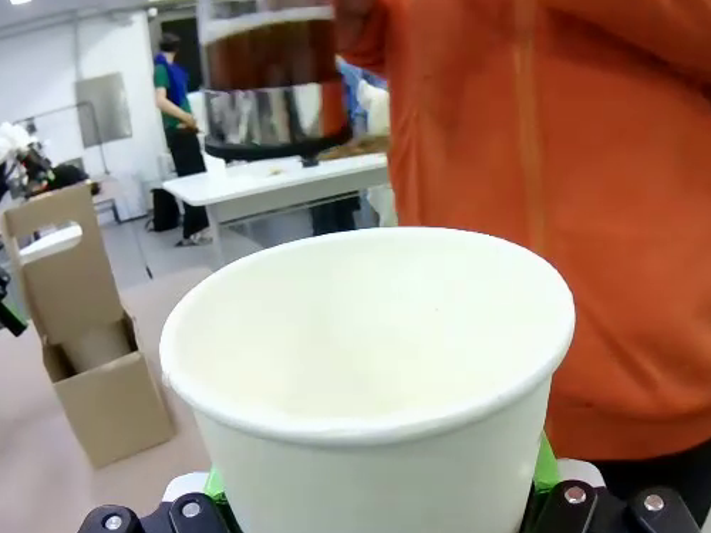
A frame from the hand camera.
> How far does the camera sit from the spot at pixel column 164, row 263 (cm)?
378.4 centimetres from the camera.
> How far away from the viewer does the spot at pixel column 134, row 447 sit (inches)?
It's 16.0 inches away.
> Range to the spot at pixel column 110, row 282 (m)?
It's 0.454 metres away.
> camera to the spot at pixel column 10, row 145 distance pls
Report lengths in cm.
I'd say 173.7 centimetres.
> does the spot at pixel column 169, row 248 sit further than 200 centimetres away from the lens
yes
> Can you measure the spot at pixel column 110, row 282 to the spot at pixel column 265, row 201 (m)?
It's about 1.191 metres.
